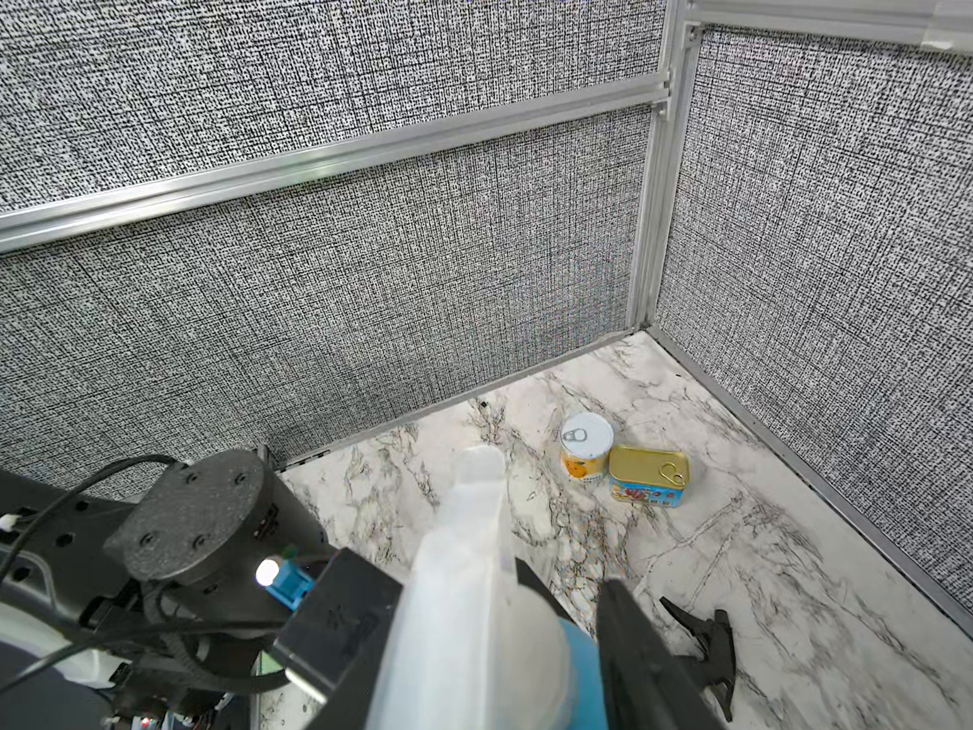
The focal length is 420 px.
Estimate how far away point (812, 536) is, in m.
0.532
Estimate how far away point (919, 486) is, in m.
0.481
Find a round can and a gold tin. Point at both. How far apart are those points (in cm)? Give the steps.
Round can: pixel (587, 434), depth: about 59.4 cm
Gold tin: pixel (650, 476), depth: about 55.3 cm
Difference across the image: about 8.8 cm
Depth difference = 59.4 - 55.3 = 4.1 cm
Straight-line distance = sqrt(difference across the image^2 + depth difference^2) = sqrt(8.8^2 + 4.1^2) = 9.7 cm
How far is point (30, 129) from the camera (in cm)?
40.1
